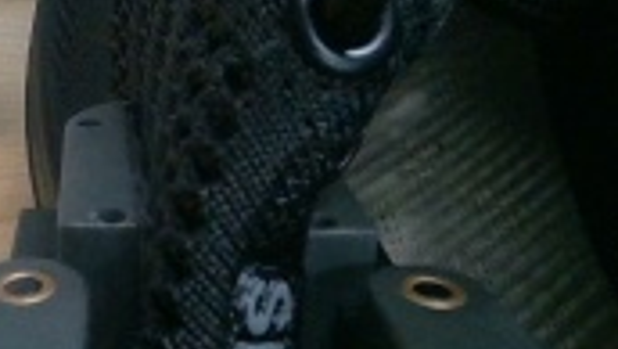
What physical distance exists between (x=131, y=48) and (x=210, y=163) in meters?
0.03

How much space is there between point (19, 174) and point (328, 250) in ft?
0.36

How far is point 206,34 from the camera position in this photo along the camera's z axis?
0.08 metres

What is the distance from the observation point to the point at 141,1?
10.0 centimetres

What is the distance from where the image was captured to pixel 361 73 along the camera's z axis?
3.05 inches

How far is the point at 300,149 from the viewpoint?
0.253 feet

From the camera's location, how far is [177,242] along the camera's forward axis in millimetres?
75

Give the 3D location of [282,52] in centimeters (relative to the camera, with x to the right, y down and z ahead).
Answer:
(-0.3, -1.2, 7.6)

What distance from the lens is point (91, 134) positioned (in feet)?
0.33

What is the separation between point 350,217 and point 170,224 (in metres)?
0.02

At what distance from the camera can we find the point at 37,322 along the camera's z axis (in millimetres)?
68

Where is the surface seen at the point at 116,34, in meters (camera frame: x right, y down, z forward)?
(-0.028, -0.020, 0.110)

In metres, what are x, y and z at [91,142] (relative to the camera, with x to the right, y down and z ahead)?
(-0.028, -0.004, 0.097)

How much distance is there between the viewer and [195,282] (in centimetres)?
7.4

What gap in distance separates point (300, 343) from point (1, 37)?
14.2cm

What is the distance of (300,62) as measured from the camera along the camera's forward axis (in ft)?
0.25
